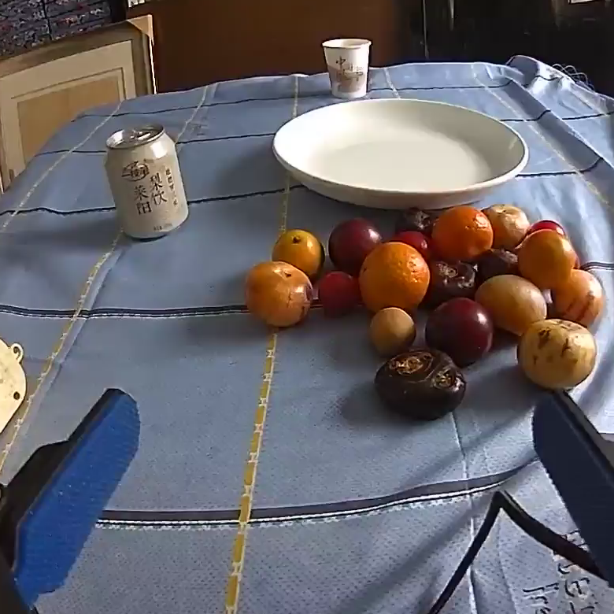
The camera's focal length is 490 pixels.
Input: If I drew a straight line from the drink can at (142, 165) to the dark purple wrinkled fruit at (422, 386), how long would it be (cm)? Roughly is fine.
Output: 28 cm
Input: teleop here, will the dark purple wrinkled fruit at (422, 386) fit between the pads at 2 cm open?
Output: No
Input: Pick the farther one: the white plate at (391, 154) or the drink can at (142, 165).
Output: The white plate
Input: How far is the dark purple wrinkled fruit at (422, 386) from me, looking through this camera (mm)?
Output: 235 mm
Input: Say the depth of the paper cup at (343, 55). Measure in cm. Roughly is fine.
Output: 67 cm
